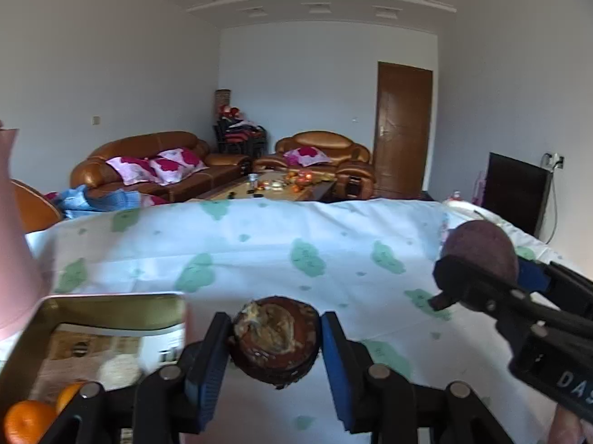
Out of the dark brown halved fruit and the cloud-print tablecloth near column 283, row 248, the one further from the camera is the cloud-print tablecloth.
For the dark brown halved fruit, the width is 4 centimeters.
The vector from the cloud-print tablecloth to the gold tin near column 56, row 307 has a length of 29 centimeters.
